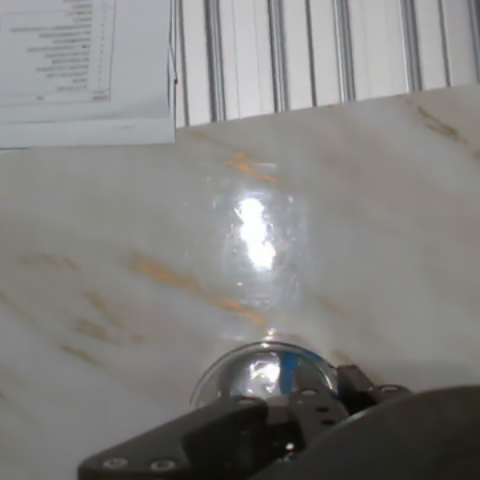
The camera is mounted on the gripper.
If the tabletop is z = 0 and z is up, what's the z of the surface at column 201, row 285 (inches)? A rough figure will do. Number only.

0

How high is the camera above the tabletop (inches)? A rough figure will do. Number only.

16

